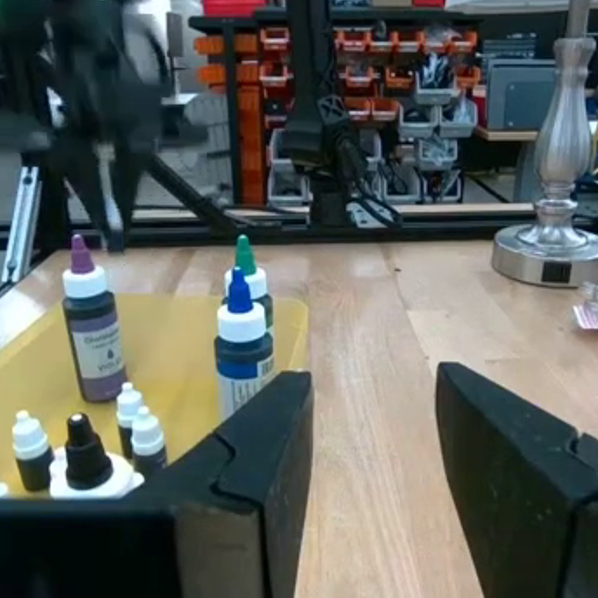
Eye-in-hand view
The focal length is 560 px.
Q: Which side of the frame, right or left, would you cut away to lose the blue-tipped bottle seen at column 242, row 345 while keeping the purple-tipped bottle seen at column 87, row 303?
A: right
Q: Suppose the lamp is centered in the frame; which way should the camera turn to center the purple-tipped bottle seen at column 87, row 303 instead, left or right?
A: left
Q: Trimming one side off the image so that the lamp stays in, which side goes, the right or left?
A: left
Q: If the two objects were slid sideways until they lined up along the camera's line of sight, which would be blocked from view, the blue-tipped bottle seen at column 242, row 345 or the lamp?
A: the lamp
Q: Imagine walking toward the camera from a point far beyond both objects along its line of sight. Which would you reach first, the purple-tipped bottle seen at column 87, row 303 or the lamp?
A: the lamp
